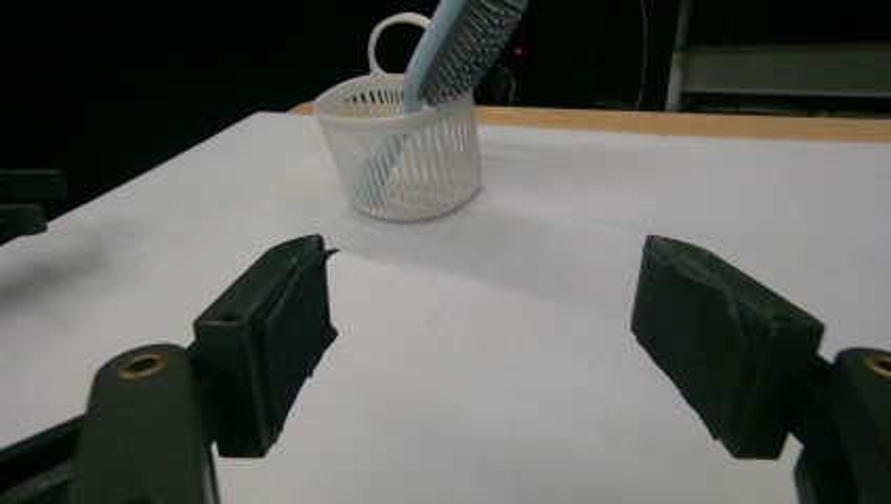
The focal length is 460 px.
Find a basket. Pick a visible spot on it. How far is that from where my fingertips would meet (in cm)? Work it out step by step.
Where the fingertips would meet: at (480, 286), depth ≈ 11.2 cm
Basket: at (406, 156), depth ≈ 33.4 cm
Forward = object depth - fingertip depth = 33.4 - 11.2 = 22.2 cm
Right of the fingertips ≈ -3.6 cm
Down from the fingertips ≈ -7.9 cm
Straight-line distance = sqrt(forward^2 + right^2 + down^2) = sqrt(22.2^2 + (-3.6)^2 + (-7.9)^2) = 23.8 cm
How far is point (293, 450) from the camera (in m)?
0.232
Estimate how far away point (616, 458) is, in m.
0.199
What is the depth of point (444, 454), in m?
0.215
